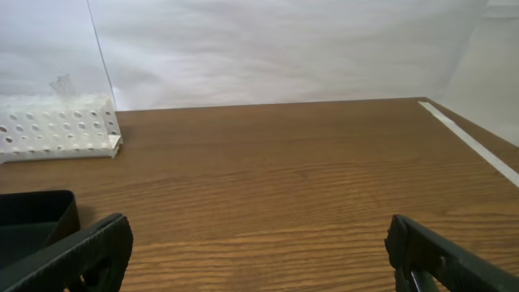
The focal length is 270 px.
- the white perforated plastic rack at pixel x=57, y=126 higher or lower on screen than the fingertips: higher
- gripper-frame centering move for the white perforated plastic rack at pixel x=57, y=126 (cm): 31.8 to the left; 9.0 down
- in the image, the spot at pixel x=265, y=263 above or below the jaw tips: below
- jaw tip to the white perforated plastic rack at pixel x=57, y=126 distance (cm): 44.4
